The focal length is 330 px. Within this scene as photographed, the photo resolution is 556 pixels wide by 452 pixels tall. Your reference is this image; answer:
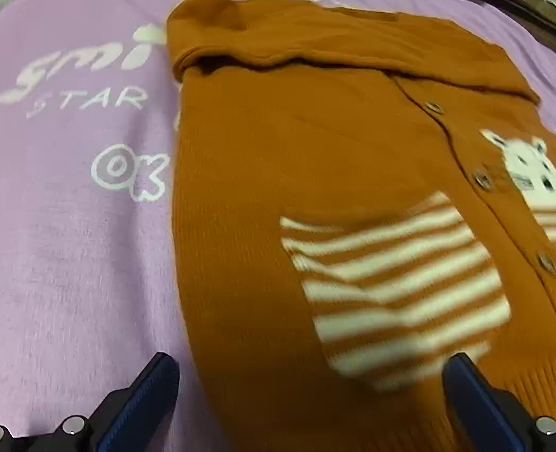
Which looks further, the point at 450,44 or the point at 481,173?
the point at 450,44

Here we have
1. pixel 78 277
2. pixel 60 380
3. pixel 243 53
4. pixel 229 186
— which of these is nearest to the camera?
pixel 60 380

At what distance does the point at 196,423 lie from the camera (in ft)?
0.29

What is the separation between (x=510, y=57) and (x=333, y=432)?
1.492ft

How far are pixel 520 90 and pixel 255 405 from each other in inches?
13.43

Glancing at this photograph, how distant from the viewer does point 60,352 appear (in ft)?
0.30

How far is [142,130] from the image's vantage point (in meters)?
0.16

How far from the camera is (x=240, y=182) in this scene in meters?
0.14

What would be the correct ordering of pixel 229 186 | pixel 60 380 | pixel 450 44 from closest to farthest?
pixel 60 380 → pixel 229 186 → pixel 450 44

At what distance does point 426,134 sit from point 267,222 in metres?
0.12

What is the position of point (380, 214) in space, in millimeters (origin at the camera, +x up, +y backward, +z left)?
(6, -134, -43)

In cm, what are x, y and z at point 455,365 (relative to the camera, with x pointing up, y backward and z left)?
(-4.4, -8.7, -5.8)

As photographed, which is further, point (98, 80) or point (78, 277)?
point (98, 80)

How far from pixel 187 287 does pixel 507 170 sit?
194mm

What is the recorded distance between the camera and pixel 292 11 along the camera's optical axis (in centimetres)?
25.6

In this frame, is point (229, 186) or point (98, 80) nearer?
point (229, 186)

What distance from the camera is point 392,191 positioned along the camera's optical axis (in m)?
0.14

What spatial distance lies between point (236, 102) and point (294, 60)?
0.07 metres

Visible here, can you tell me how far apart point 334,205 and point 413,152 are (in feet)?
0.21

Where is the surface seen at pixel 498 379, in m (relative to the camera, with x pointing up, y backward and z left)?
(-0.056, -0.091, -0.082)

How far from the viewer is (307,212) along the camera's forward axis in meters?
0.13

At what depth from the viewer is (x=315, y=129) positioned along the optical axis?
16.6cm

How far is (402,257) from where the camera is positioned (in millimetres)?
121
